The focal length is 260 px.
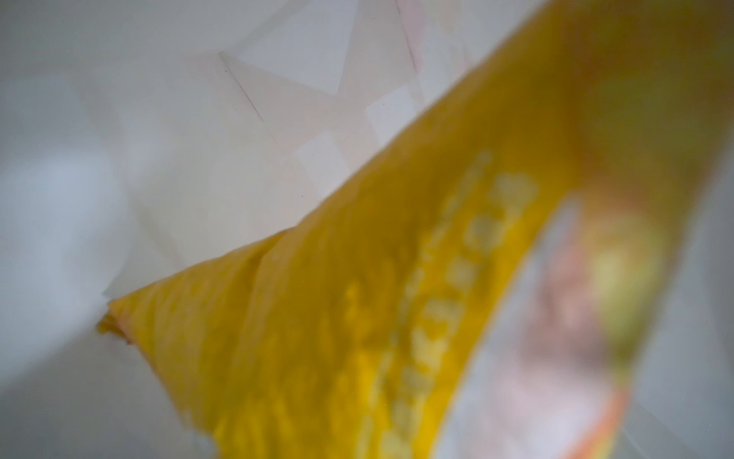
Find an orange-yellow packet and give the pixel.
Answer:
(358, 297)

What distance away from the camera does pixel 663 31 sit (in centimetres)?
4.2

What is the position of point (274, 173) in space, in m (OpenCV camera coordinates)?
(-0.081, -0.071, 0.252)

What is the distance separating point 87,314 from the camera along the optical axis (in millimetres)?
139

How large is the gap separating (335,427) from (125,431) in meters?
0.145

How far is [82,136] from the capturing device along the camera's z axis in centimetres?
16.8

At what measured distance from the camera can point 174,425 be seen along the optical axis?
0.144 metres

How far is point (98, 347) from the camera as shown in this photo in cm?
13.7

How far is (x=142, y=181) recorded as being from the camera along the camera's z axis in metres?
0.179

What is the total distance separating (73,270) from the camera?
5.59 inches

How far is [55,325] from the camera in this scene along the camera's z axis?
0.131 meters

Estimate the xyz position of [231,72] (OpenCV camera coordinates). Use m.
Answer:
(-0.130, -0.173, 0.266)
